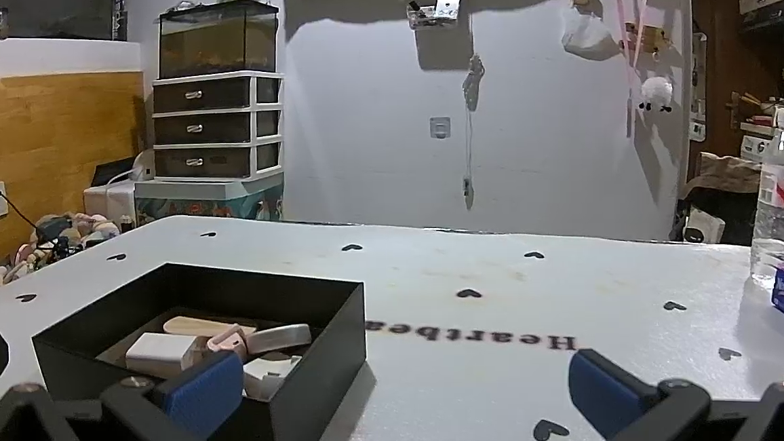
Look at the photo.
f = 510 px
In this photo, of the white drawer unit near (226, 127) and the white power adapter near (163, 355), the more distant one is the white drawer unit.
